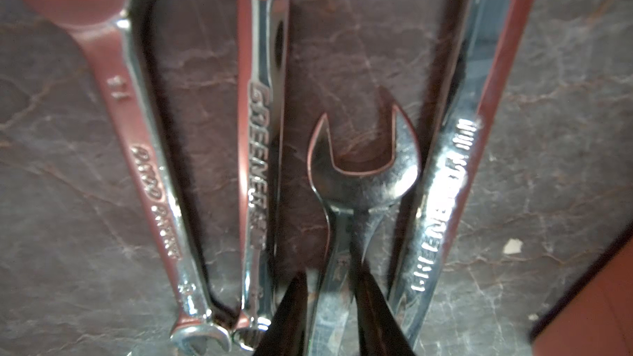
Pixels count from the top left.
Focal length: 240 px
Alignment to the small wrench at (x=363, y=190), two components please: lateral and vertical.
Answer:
Right 9 millimeters / up 46 millimeters.
